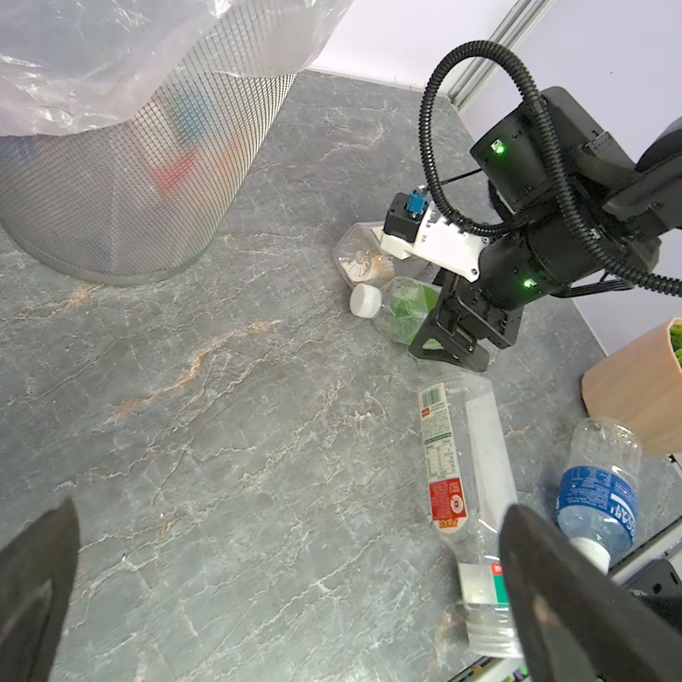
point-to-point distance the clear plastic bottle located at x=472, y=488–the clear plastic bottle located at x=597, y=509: 15.1 cm.
